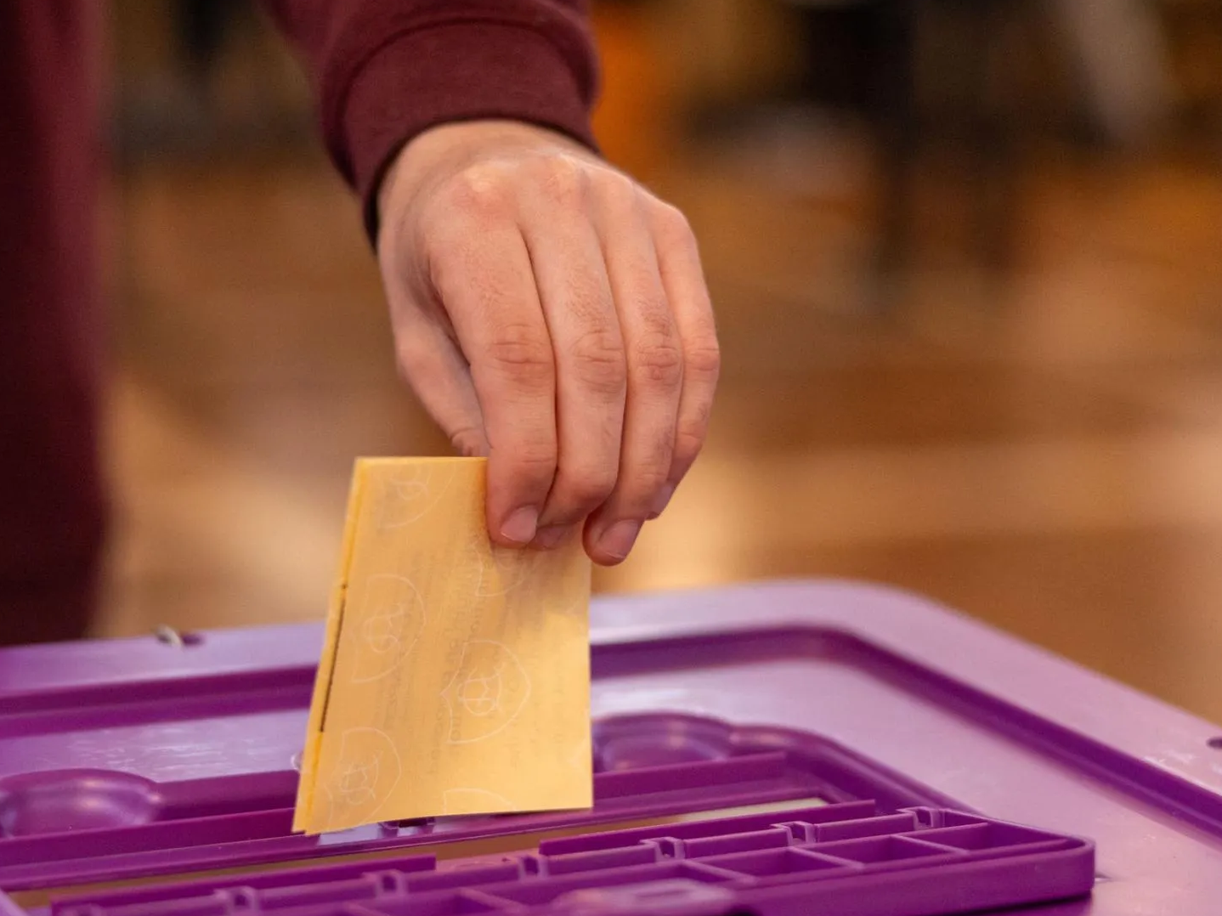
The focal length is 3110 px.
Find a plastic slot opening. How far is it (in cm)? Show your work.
Position in the image: (416, 849)
Edge pixels: (9, 894), (823, 803)
Span in the image = √((823 - 9)² + (894 - 803)²) = 819 px
Actual span ≈ 26.1 cm
Distance = focal length · actual span / span in the image = 3110 · 26.1 / 819 = 99.1 cm
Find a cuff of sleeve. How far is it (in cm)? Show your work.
Position in the image: (456, 93)
Edge pixels: (330, 144), (589, 54)
Span in the image = √((589 - 330)² + (144 - 54)²) = 274 px
Actual span ≈ 9.6 cm
Distance = focal length · actual span / span in the image = 3110 · 9.6 / 274 = 109.0 cm
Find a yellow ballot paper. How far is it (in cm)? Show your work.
Position in the image: (447, 659)
Edge pixels: (444, 815), (447, 460)
Span in the image = √((447 - 444)² + (815 - 460)²) = 355 px
Actual span ≈ 10.9 cm
Distance = focal length · actual span / span in the image = 3110 · 10.9 / 355 = 95.5 cm
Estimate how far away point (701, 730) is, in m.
1.08
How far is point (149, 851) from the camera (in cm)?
95.4
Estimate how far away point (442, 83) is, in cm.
108.4
